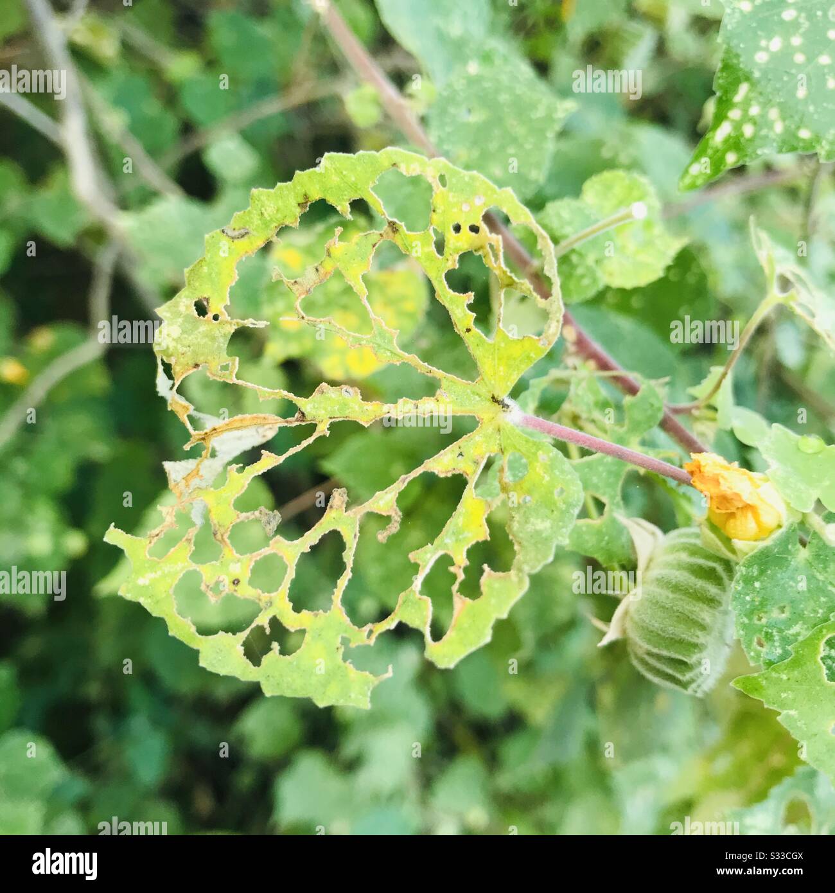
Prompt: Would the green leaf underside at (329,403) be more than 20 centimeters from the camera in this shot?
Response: no

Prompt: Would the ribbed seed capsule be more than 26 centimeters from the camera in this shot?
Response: no

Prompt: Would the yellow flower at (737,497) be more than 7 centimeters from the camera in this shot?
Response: yes

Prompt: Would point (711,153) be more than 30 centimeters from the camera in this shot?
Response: no

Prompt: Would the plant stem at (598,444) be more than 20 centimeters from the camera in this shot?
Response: no

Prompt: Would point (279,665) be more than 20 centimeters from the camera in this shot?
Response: no

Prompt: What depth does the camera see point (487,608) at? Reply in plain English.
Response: 11.4 centimeters or so.

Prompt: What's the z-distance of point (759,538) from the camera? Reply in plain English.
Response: It's about 10.8 centimeters away.

